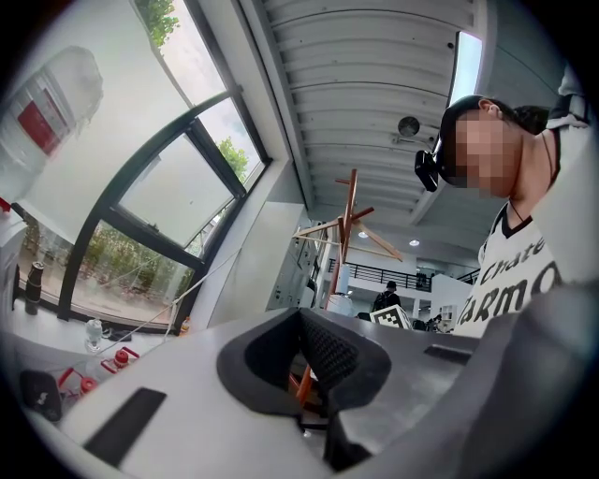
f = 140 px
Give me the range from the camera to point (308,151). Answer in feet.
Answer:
6.0 feet.
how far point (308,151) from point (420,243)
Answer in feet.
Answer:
17.1 feet.
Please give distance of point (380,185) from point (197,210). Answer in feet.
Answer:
7.9 feet.
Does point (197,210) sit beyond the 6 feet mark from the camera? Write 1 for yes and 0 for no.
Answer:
0
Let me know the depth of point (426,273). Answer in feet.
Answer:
18.4 feet.
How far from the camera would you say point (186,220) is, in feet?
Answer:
3.5 feet.
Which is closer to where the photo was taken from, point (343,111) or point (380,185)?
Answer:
Point (343,111).
